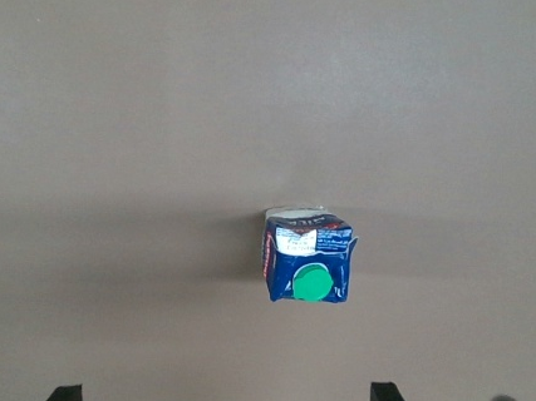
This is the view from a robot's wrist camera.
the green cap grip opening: 35 mm
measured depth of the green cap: 414 mm
